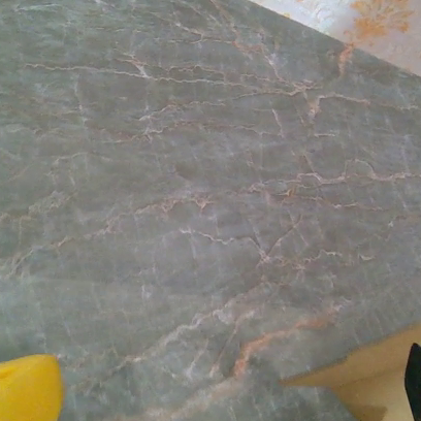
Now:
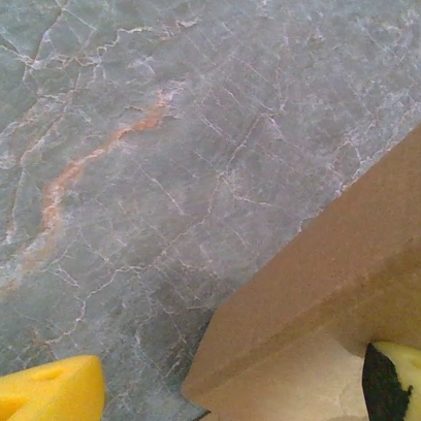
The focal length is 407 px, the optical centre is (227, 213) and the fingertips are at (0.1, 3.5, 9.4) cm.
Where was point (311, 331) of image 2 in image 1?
out of view
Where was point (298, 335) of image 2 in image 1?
out of view
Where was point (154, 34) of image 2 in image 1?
[341, 259]
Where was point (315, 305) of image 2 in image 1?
out of view
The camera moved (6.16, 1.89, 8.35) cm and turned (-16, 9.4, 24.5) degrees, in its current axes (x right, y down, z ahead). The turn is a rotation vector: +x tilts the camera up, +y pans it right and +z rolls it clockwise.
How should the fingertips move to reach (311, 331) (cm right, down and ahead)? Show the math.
Same point in image 1: out of view, so can't triangulate
Depth by eye ≈ 9.6 cm
Right of the camera = (x − centre x) × depth / focal length = (311 − 227) × 9.6 / 407 = 2.0 cm
Down from the camera = (y − centre y) × depth / focal length = (331 − 213) × 9.6 / 407 = 2.8 cm
Offset = (right, down, depth) − fingertips = (2.0, 2.8, 9.6) − (0.1, 3.5, 9.4) = (1.9, -0.7, 0.2) cm
Would closing now pinch that exact spot? maybe
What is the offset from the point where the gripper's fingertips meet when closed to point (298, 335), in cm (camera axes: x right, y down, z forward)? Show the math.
Same point in image 1: out of view, so can't triangulate
Depth by eye ≈ 9.8 cm
Right of the camera = (x − centre x) × depth / focal length = (298 − 227) × 9.8 / 407 = 1.7 cm
Down from the camera = (y − centre y) × depth / focal length = (335 − 213) × 9.8 / 407 = 2.9 cm
Offset = (right, down, depth) − fingertips = (1.7, 2.9, 9.8) − (0.1, 3.5, 9.4) = (1.6, -0.6, 0.4) cm
Would closing now pinch that exact spot? maybe
